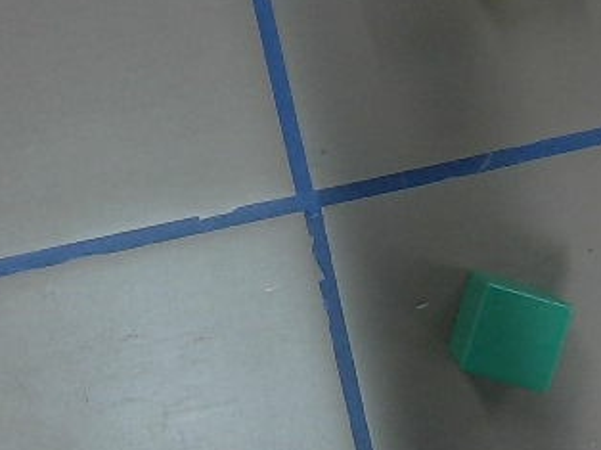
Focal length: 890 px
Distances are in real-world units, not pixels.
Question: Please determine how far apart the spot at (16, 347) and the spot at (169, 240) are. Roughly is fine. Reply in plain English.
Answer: Taking depth into account, the spot at (16, 347) and the spot at (169, 240) are 0.11 m apart.

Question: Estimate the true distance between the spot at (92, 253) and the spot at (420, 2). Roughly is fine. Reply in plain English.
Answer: The real-world distance between the spot at (92, 253) and the spot at (420, 2) is approximately 0.23 m.

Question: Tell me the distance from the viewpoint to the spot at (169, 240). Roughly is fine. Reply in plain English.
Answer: The spot at (169, 240) appears at a camera distance of 0.51 m.

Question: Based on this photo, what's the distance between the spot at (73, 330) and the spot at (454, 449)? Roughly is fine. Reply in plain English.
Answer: In the real scene, the spot at (73, 330) and the spot at (454, 449) are separated by 0.24 m, point to point.

